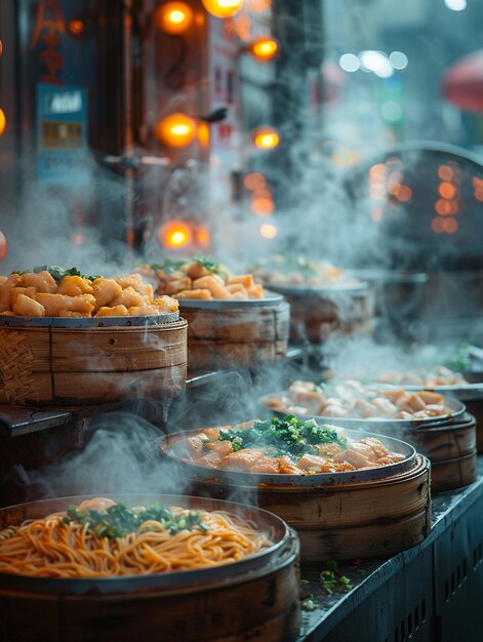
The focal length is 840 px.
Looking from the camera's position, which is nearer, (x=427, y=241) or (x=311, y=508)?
(x=311, y=508)

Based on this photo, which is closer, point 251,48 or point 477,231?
point 251,48

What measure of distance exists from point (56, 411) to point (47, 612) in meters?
1.17

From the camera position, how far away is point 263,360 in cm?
531

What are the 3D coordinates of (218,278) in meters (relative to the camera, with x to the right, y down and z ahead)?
(-0.15, -0.28, 5.50)

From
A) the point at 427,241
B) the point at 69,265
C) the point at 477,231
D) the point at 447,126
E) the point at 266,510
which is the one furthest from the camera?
the point at 447,126

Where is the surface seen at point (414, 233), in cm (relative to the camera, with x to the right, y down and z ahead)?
(236, -119, 1143)

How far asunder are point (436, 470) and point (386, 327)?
4565 millimetres

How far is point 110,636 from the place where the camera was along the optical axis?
2.77 m

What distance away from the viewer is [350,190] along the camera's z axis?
992cm

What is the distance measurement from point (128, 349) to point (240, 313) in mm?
1362

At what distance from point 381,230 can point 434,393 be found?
5270 millimetres

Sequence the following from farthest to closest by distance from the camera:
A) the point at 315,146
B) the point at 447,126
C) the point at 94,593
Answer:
the point at 447,126 > the point at 315,146 > the point at 94,593

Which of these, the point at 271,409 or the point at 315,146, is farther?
the point at 315,146

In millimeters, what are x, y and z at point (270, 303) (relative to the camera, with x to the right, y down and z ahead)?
(182, -114, 5320)

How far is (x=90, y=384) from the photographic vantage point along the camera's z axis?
152 inches

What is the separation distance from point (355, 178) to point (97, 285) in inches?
243

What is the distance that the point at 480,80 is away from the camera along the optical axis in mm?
15414

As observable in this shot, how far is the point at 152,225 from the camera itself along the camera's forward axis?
10305mm

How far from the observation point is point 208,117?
32.7 feet

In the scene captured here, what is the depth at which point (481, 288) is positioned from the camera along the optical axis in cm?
1102

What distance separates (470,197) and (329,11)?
9477 mm

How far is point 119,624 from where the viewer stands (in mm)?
2770
